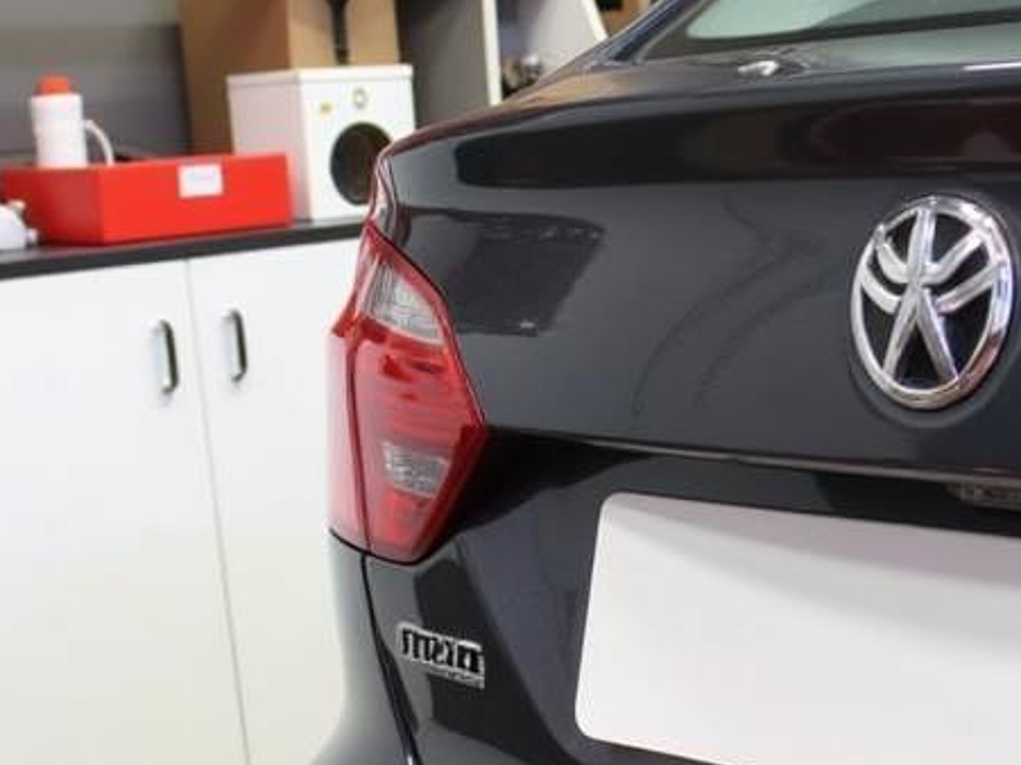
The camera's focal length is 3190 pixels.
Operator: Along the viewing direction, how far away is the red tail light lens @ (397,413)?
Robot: Around 1.92 meters.
